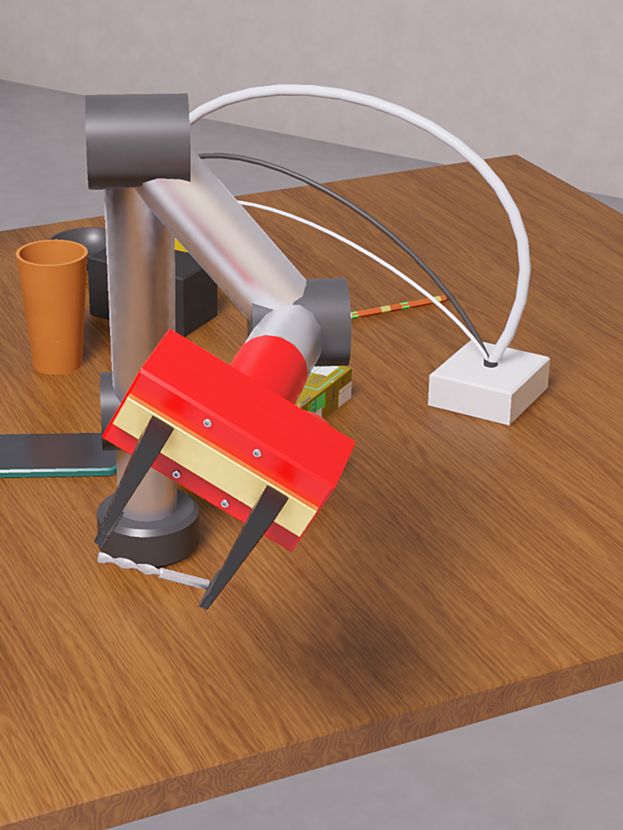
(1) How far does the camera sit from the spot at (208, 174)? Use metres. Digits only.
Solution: 1.22
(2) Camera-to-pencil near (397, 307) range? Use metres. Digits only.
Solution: 1.90
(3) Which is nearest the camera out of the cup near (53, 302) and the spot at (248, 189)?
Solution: cup near (53, 302)
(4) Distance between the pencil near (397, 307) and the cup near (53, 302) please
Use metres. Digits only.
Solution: 0.37
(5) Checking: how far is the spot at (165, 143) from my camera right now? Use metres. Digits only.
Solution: 1.19
